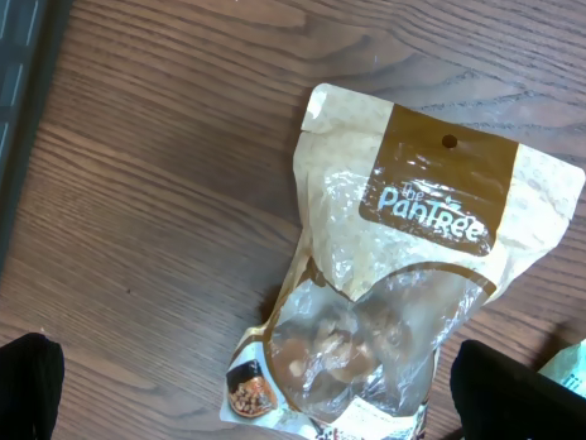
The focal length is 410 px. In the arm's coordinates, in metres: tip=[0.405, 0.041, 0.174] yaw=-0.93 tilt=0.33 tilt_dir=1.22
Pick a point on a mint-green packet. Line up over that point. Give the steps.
Mint-green packet: pixel (577, 368)
Spot straight below the gripper: (300, 225)
Error right in the image ≈ 0.156 m
Error up in the image ≈ -0.073 m
Image right, in the arm's axes = (cos(yaw), sin(yaw)) = (cos(-0.93), sin(-0.93)) = (0.598, -0.802)
Image up, in the arm's axes = (-sin(yaw), cos(yaw)) = (0.802, 0.598)
Move = error right × image right + error up × image up = 0.156 × (0.598, -0.802) + (-0.073) × (0.802, 0.598) = (0.035, -0.169) m
Goal = tip + move = (0.405, 0.041) + (0.035, -0.169) = (0.440, -0.128) m
Length of the move = √(0.035² + (-0.169)²) = 0.173 m
Lined up before moving (within 0.02 m)? 0.173 ≥ 0.02, so no
